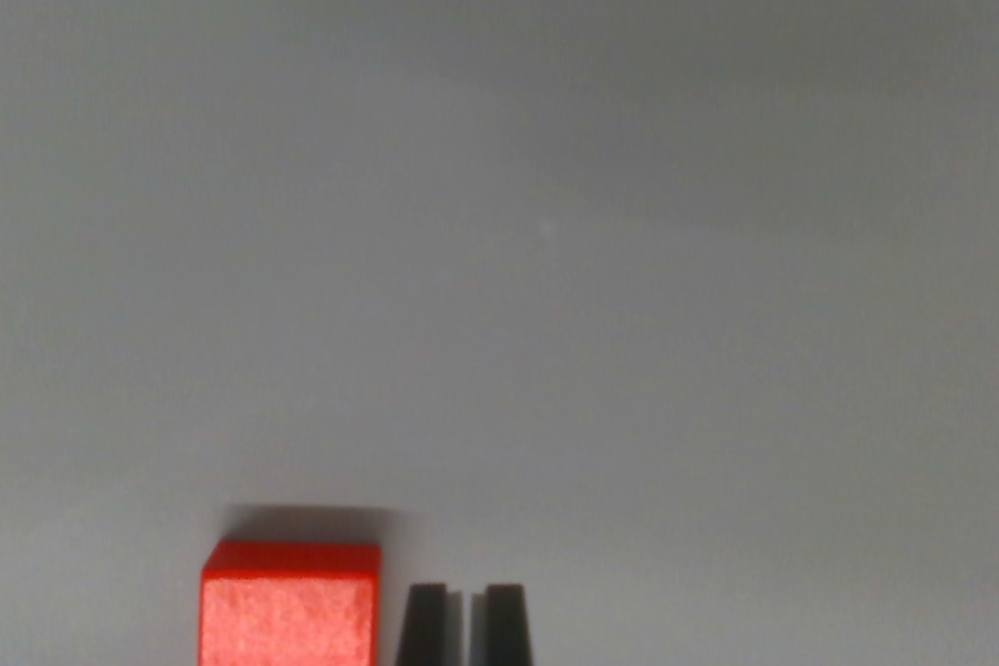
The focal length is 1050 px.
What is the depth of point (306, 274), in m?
0.281
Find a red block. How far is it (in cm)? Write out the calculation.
Location: (280, 604)
Edge pixels: (201, 603), (377, 603)
Apparent size = 377 - 201 = 176 px
Physical size: about 4.4 cm
Distance from the camera = focal length * physical size / apparent size = 1050 * 4.4 / 176 = 26.2 cm
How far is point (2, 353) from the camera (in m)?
0.280
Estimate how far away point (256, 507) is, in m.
0.287
